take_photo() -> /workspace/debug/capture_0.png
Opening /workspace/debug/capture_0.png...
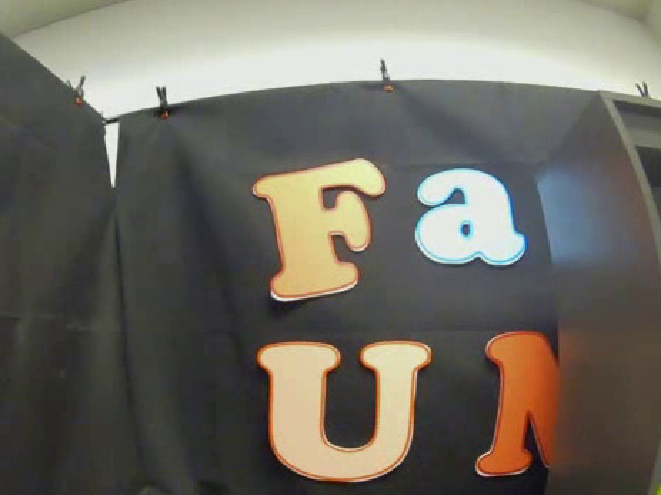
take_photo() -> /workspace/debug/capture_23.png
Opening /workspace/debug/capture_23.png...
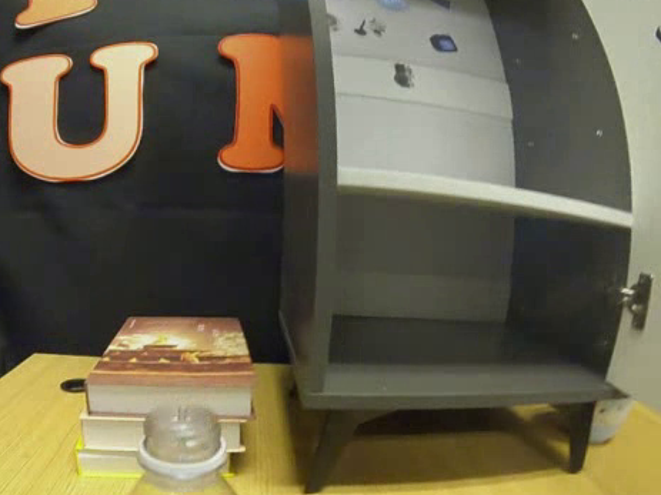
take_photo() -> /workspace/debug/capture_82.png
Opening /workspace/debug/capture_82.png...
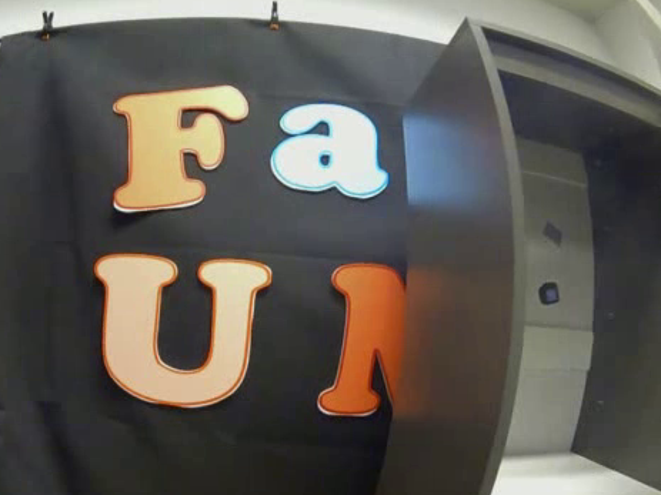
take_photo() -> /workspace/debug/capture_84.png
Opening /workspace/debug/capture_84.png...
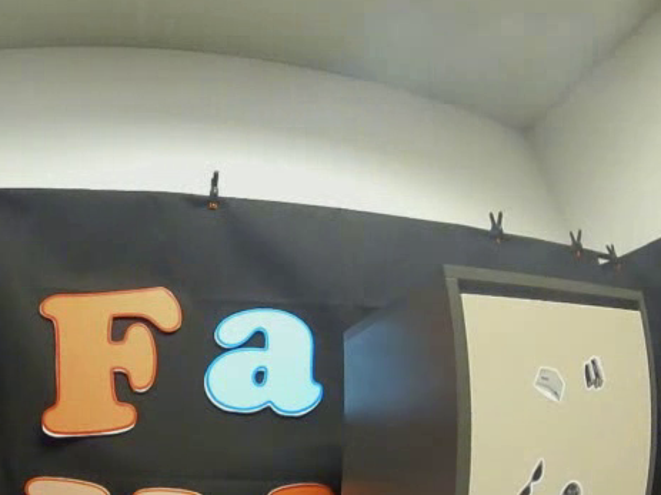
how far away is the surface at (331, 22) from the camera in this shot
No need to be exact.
179cm
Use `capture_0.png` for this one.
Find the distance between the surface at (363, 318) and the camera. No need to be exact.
88cm
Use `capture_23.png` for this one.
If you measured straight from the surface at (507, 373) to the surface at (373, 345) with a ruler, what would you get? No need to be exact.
16cm
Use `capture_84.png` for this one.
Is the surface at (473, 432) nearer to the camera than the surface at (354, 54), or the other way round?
the surface at (473, 432)
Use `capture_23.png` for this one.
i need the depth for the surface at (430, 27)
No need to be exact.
67cm
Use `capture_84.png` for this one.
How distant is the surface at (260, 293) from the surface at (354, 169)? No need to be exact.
94cm
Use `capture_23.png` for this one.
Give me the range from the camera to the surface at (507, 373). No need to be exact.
45cm
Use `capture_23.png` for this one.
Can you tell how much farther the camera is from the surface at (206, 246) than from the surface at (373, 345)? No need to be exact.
28cm
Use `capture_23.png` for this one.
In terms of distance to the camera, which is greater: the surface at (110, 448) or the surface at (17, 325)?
the surface at (17, 325)
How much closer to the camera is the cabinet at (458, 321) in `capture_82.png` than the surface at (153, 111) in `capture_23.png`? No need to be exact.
24cm
